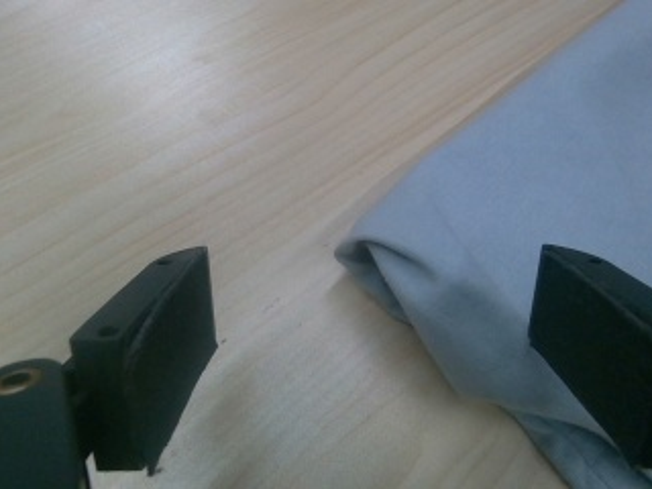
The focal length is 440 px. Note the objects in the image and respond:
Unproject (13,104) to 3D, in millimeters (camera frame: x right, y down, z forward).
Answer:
(-126, -56, 178)

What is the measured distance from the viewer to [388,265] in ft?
0.389

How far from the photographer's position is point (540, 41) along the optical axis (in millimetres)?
221

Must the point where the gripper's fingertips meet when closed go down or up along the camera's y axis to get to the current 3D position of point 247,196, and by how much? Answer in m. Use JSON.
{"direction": "up", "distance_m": 0.025}

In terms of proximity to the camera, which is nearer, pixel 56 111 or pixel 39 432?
pixel 39 432

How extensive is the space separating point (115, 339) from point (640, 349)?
7.9 cm

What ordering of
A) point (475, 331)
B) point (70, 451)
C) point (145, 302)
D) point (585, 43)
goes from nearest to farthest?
point (70, 451)
point (145, 302)
point (475, 331)
point (585, 43)

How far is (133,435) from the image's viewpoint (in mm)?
67

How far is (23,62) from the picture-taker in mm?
192

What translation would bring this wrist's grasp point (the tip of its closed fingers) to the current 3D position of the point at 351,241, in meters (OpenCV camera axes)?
(-0.003, -0.008, 0.013)

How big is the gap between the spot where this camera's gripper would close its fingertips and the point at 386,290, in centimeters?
2.5

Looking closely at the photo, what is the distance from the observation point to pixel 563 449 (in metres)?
0.119

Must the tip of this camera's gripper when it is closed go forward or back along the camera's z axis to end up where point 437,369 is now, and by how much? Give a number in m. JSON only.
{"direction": "forward", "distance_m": 0.019}

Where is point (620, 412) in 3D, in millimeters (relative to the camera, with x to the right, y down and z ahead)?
(48, 28, 71)

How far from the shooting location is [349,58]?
20.5 cm

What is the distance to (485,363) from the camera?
0.106m

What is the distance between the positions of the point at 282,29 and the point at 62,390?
0.646ft

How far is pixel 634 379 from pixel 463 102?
151mm

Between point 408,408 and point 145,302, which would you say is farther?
point 408,408

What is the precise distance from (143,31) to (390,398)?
19.4 centimetres

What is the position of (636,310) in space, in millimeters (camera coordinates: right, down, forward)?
(49, 10, 69)

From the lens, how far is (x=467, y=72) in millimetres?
204

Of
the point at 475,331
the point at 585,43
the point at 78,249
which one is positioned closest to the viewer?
the point at 475,331

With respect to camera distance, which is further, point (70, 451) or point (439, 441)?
point (439, 441)

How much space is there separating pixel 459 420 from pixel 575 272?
0.063 meters

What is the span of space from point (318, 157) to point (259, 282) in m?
0.057

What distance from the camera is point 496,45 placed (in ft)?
0.711
